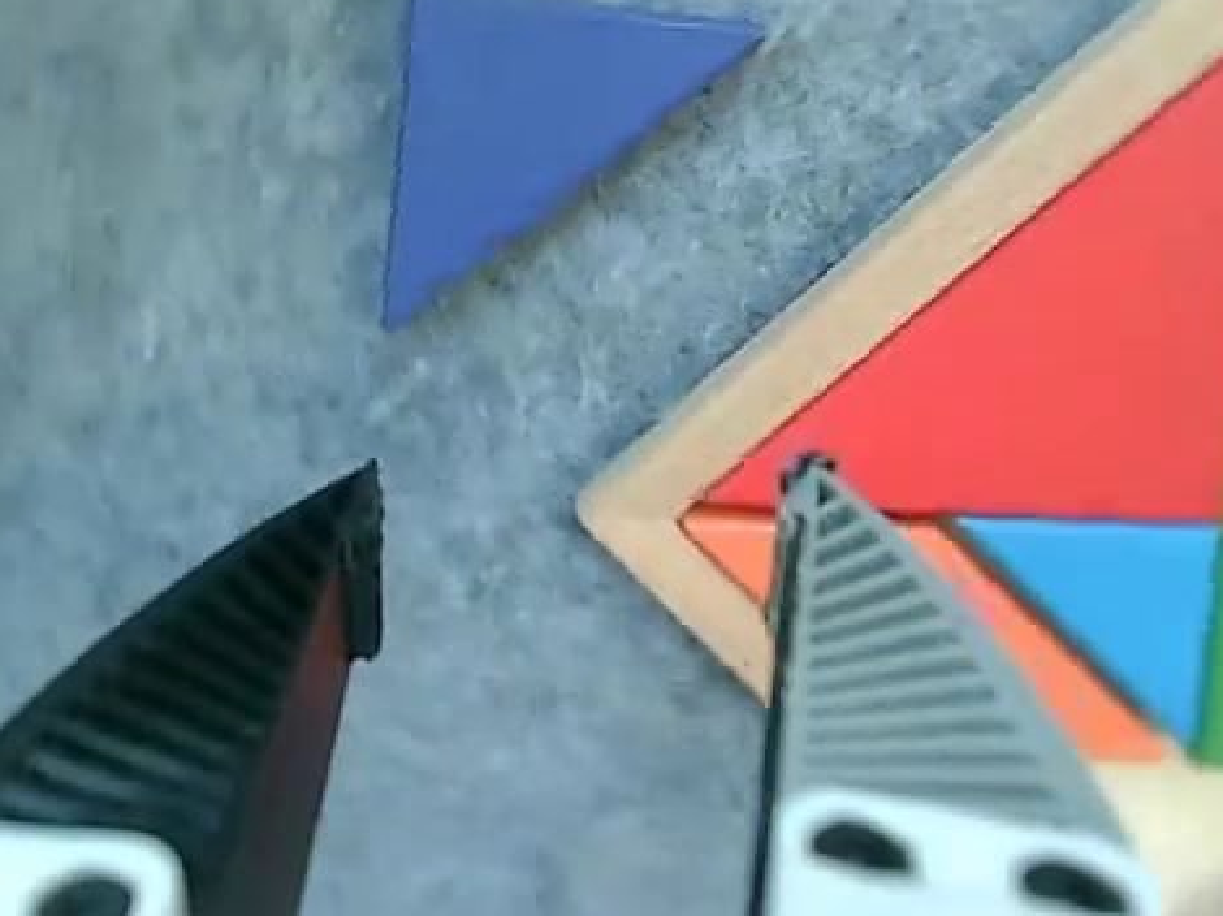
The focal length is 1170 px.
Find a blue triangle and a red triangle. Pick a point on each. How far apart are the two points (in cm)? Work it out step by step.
Blue triangle: at (532, 94), depth ~ 15.5 cm
Red triangle: at (1068, 381), depth ~ 15.5 cm
Offset across the image ~ 8.0 cm
Depth offset = 15.5 - 15.5 = 0.0 cm
Straight-line distance = sqrt(offset across the image**2 + depth offset**2) = sqrt(8.0**2 + 0.0**2) = 8.0 cm
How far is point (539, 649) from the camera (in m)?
0.18
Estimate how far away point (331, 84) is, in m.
0.16
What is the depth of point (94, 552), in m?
0.19
